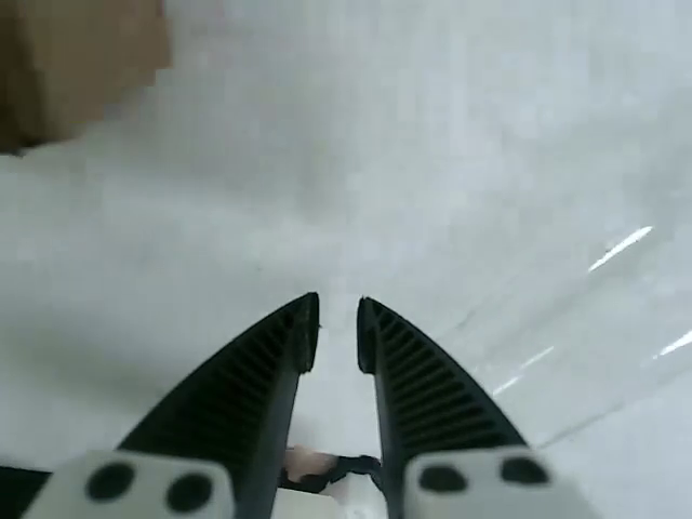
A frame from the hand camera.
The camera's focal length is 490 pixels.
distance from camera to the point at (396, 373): 4.1 in
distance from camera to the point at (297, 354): 4.6 in
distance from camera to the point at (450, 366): 4.1 in
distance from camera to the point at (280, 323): 4.7 in
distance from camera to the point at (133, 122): 5.5 in
